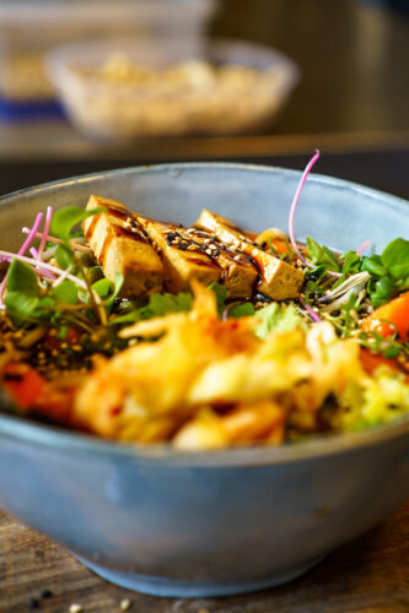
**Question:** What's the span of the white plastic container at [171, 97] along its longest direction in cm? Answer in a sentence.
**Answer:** A ruler laid along the white plastic container at [171, 97] would read about 17 centimetres.

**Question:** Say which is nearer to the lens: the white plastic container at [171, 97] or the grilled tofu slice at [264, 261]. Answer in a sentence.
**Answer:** For the white plastic container at [171, 97] versus the grilled tofu slice at [264, 261], closer to the camera is the grilled tofu slice.

